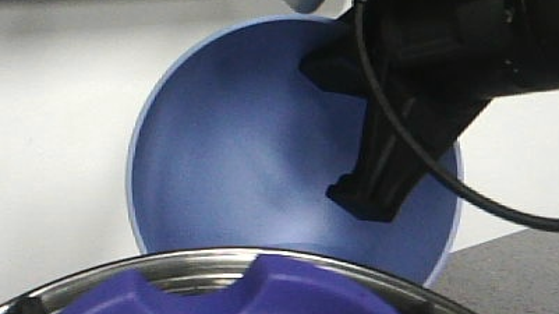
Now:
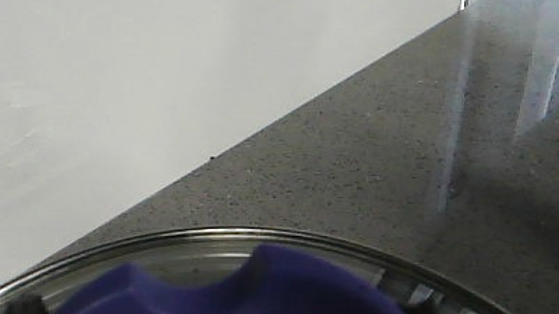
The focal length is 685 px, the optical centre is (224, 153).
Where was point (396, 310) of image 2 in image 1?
on the gripper
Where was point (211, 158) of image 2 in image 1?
hidden
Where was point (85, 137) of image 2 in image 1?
hidden
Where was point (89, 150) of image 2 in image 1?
hidden
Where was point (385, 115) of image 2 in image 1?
[506, 276]
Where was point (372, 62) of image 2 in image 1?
[506, 235]
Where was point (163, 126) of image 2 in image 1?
hidden
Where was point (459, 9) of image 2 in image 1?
out of view
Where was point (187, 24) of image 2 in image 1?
hidden
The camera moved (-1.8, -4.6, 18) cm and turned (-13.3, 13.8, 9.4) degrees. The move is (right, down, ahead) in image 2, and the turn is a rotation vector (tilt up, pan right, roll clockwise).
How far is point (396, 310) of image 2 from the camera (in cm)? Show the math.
Match in image 1: it moves with the camera, so can't triangulate
Estimated depth ≈ 10.7 cm
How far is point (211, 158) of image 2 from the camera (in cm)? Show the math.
Match in image 1: hidden, so can't triangulate
Estimated depth ≈ 48.8 cm
